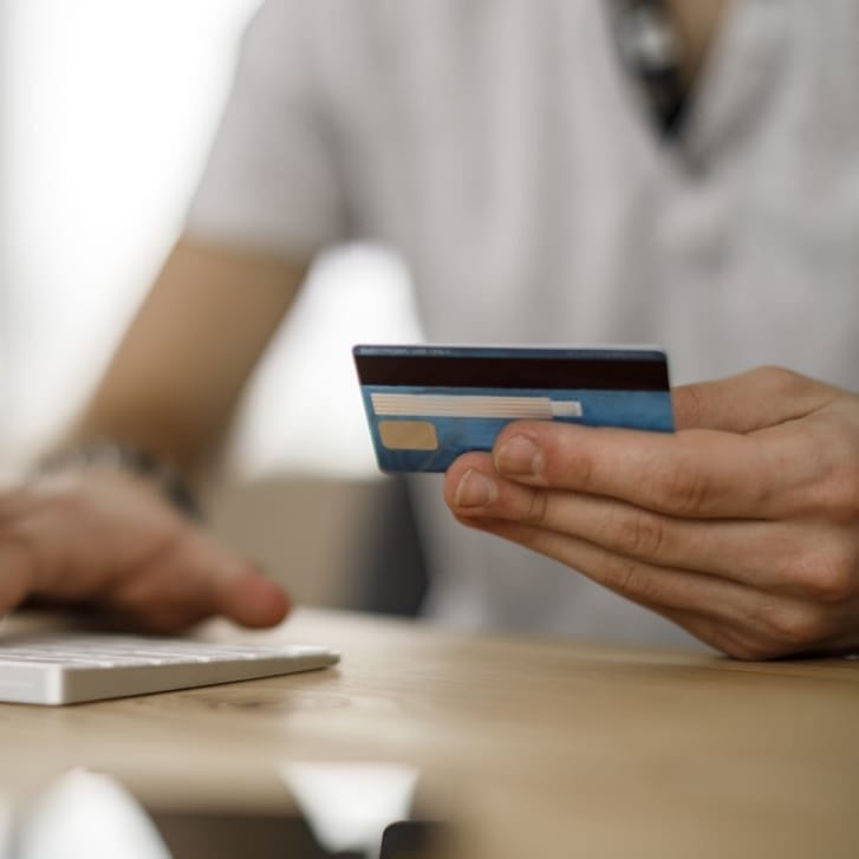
- length the blue credit card @ (499, 395) please
- 81 mm
- length the white stripe on card @ (474, 407) please
- 56 mm
- Depth estimate for the black bracelet @ (130, 464), please.
- 834 mm
- distance from camera to the blue credit card @ (499, 395)?
- 529 mm
